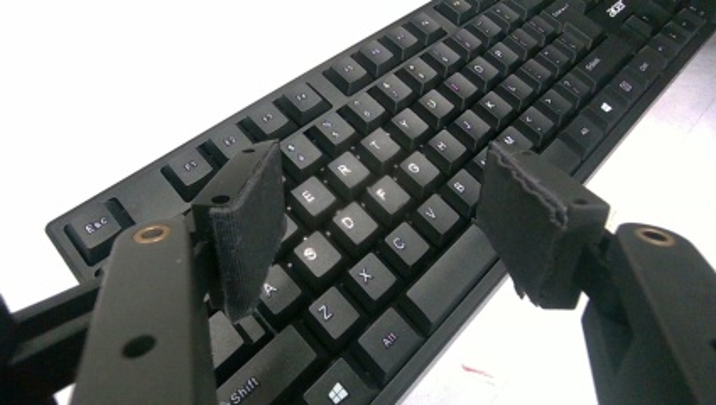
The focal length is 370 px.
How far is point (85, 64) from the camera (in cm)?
18.7
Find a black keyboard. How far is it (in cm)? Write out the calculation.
Position in the image: (536, 75)
Edge pixels: (342, 53), (485, 297)
Size in the image = sqrt((485 - 342)^2 + (297 - 53)^2) = 283 px
Physical size ≈ 13.1 cm
Distance = focal length * physical size / size in the image = 370 * 13.1 / 283 = 17.1 cm
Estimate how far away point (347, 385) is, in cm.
11.7
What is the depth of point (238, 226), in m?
0.08
